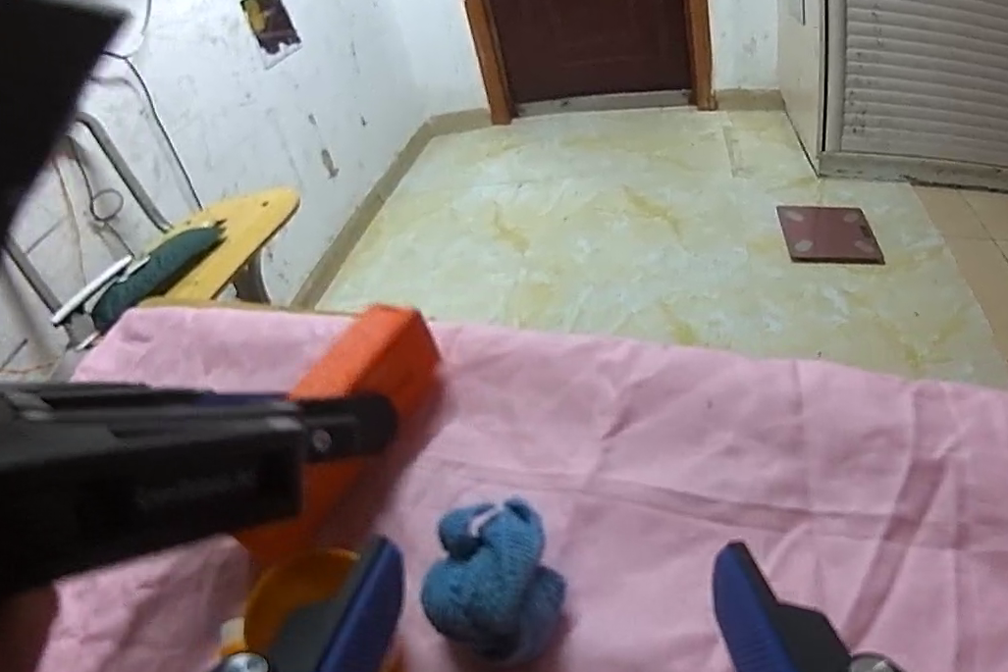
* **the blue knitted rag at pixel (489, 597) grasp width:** 3.1 cm.
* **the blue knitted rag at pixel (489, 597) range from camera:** 12.9 cm.
